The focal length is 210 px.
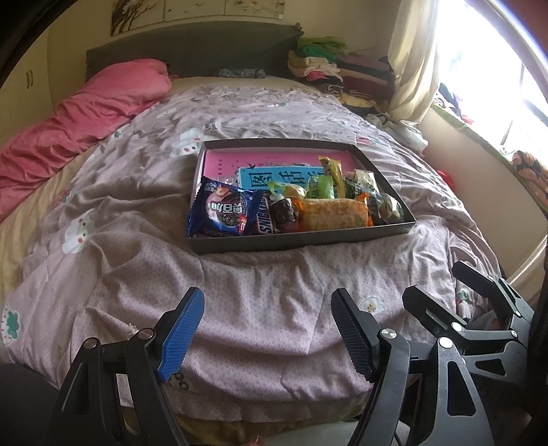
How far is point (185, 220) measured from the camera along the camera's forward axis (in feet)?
0.823

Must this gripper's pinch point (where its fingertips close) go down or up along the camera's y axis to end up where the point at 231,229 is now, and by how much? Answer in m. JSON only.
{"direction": "up", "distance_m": 0.040}

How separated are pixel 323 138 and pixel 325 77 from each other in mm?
1358

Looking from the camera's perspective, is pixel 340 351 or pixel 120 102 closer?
pixel 340 351

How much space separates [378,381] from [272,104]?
84.4 centimetres

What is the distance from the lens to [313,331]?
0.182 metres

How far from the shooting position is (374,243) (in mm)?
254

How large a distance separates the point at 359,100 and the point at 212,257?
1.860 meters

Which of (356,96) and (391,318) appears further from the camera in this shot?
(356,96)

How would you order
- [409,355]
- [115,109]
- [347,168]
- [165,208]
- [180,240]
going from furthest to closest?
[115,109], [347,168], [165,208], [180,240], [409,355]

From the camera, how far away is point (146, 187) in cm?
26.2

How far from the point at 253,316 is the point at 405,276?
19.7cm

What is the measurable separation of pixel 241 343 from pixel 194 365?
0.044 metres

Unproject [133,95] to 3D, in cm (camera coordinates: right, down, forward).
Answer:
(-47.7, -48.7, 50.6)

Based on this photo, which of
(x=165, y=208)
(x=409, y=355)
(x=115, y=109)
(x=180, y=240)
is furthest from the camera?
(x=115, y=109)

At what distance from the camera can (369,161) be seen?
352 millimetres

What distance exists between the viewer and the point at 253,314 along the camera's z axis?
189 mm

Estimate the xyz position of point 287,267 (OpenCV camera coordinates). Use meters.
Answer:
(0.019, 0.035, 0.225)

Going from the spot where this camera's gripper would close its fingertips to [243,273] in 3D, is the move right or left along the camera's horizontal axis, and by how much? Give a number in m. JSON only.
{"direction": "left", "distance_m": 0.027}

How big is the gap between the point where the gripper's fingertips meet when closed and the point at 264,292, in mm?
78

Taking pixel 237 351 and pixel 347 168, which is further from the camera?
pixel 347 168

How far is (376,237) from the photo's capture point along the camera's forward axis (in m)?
0.256

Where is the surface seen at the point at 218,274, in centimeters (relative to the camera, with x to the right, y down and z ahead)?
(-5.1, 3.9, 20.2)

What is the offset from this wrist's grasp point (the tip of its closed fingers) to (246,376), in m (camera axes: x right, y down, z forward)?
(-0.019, 0.081, 0.014)

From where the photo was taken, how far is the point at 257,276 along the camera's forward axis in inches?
8.41

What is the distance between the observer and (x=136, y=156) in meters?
0.345

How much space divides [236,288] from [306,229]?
103 millimetres
